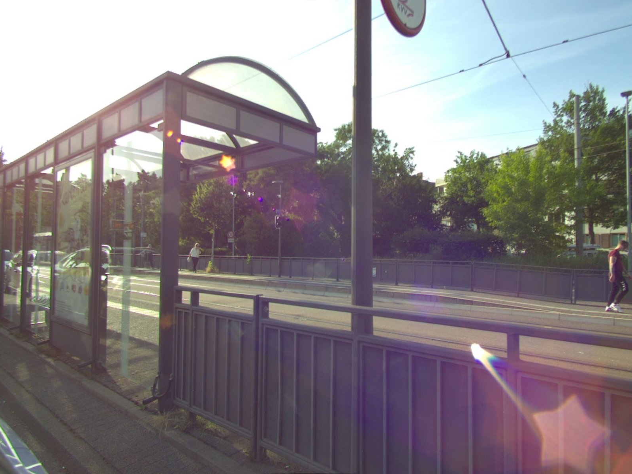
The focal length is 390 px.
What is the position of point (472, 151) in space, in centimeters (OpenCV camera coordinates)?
(1289, -683, 3246)

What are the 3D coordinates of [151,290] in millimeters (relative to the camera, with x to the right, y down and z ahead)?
(-6477, 2035, 15449)

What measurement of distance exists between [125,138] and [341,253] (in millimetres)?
29677

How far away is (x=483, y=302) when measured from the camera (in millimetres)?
10181

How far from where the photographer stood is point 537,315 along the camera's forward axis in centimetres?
927

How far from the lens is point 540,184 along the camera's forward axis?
2132 cm

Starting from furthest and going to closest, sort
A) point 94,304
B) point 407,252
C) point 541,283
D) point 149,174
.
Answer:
1. point 407,252
2. point 541,283
3. point 94,304
4. point 149,174

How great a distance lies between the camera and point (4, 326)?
6431 mm

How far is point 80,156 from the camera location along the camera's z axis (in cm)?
418

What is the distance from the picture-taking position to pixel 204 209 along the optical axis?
21784 millimetres

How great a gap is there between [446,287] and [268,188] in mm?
17692

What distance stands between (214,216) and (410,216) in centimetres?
1673

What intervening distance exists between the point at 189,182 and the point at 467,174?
30110 millimetres

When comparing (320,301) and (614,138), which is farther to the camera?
(614,138)

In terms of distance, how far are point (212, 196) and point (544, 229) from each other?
18.3 m

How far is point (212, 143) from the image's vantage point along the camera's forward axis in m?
4.97

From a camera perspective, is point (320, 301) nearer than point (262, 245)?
Yes

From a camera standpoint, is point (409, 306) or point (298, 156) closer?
point (298, 156)

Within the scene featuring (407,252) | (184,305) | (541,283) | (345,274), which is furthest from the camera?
(407,252)

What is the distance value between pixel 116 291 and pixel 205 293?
354 centimetres

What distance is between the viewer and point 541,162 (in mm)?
22715

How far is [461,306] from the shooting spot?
1048cm

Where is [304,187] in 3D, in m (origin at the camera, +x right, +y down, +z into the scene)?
(-0.83, -3.56, 29.02)
